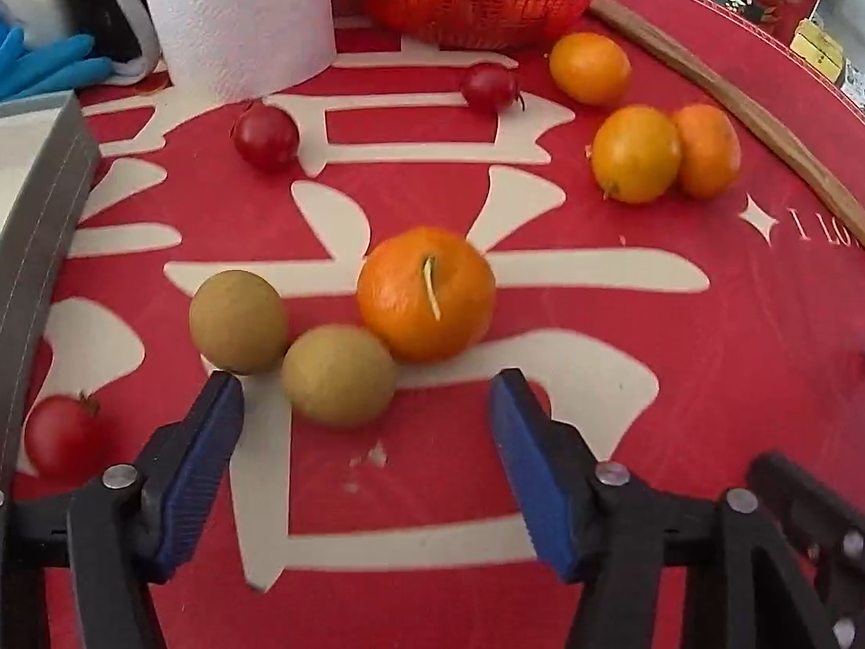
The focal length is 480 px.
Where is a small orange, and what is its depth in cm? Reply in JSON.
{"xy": [708, 135], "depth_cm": 14.2}
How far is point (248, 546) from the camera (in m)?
0.102
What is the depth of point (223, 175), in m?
0.170
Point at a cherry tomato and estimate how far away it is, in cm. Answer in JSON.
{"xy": [265, 135], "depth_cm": 15.7}
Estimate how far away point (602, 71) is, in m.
0.174
